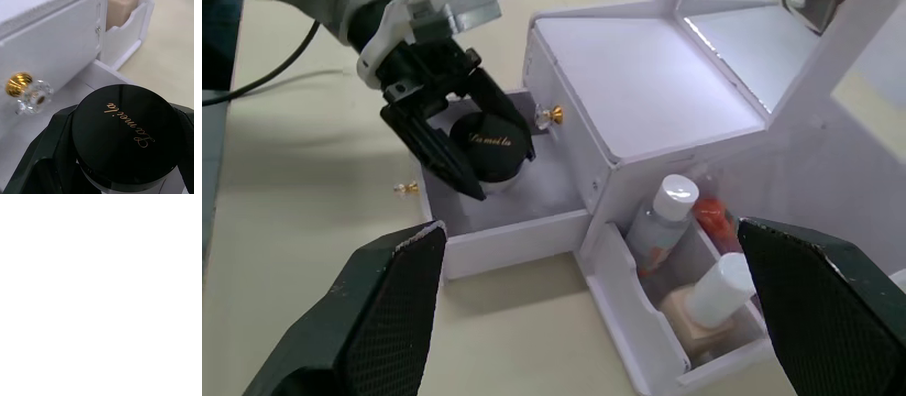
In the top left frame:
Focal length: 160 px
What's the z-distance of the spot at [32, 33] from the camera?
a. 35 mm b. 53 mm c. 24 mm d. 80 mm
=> d. 80 mm
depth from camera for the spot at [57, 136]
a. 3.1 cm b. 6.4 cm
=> b. 6.4 cm
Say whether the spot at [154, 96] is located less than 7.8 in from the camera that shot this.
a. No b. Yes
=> b. Yes
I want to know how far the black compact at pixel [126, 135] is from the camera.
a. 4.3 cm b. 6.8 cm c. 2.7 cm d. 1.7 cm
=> b. 6.8 cm
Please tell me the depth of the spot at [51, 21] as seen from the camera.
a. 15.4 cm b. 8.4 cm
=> b. 8.4 cm
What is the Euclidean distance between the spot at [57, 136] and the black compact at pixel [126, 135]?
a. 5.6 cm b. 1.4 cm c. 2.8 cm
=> c. 2.8 cm
